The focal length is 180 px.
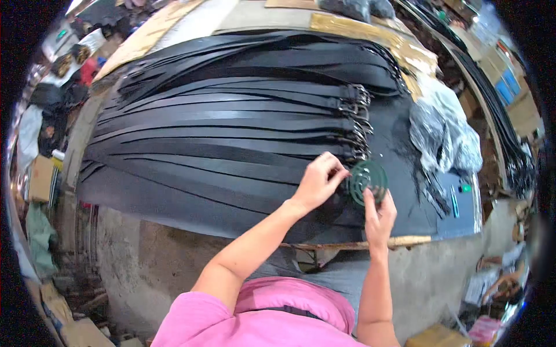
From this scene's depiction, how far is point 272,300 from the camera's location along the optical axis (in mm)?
303

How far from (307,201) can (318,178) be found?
45mm

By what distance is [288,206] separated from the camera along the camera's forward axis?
1.069 ft

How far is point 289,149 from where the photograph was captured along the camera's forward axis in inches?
15.08

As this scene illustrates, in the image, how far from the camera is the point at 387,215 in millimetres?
277

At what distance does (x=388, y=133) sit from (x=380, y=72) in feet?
0.727

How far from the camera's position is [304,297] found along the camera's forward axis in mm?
309

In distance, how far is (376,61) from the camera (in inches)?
16.60

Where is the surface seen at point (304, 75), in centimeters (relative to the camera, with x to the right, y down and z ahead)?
(7.0, -29.1, 42.3)

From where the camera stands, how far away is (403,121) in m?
0.426

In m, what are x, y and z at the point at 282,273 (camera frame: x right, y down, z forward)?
(0.008, 0.235, 0.413)

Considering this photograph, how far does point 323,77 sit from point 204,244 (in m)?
1.061

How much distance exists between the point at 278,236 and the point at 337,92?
391mm

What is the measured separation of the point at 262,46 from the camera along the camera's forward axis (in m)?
0.425

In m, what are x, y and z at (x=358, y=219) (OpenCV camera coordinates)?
(0.172, 0.083, 0.351)

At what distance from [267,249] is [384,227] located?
0.228 metres

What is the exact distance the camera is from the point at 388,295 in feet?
0.861
